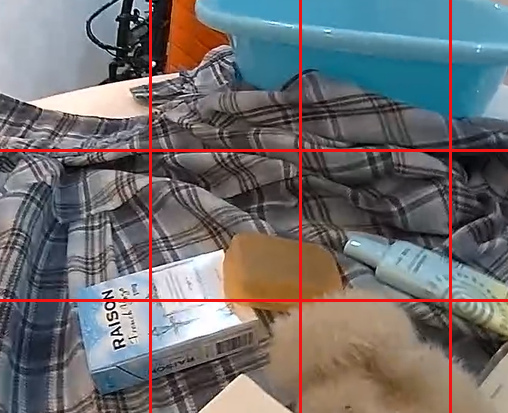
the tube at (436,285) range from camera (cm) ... 21.8
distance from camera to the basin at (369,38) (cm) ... 24.6
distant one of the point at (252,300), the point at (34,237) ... point at (34,237)
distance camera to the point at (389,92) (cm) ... 27.9
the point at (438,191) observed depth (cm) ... 26.8
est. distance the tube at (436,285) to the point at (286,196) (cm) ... 11.4
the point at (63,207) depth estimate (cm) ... 32.3
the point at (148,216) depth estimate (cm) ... 31.0
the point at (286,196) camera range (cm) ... 29.4
